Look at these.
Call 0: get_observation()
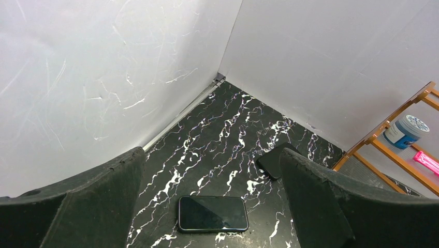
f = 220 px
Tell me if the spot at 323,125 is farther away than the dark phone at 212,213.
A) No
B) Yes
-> B
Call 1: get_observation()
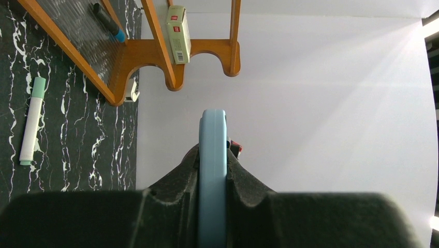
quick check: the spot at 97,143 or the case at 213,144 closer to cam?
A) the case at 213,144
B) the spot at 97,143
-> A
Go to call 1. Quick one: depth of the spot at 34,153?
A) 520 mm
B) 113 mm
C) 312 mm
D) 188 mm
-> C
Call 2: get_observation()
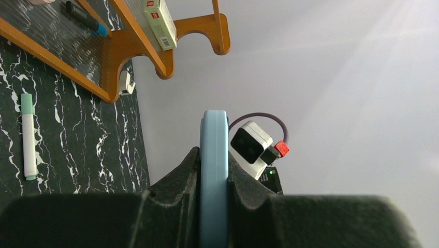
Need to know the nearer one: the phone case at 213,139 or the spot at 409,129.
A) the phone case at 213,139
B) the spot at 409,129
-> A
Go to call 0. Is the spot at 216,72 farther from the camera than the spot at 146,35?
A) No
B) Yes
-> B
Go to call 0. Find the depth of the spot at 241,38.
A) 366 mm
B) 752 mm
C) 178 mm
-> B
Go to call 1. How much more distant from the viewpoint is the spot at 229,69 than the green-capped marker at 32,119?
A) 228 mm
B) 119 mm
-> A
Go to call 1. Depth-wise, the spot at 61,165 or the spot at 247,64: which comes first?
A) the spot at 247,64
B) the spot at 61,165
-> B
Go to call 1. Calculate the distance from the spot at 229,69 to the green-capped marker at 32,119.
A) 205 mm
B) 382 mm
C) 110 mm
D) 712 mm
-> B
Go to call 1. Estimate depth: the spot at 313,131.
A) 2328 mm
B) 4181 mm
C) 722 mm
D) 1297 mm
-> C
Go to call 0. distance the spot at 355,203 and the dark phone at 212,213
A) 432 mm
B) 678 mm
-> A
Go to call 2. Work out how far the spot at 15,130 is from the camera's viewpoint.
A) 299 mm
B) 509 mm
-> A
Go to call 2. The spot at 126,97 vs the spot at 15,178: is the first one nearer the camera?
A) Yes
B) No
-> B
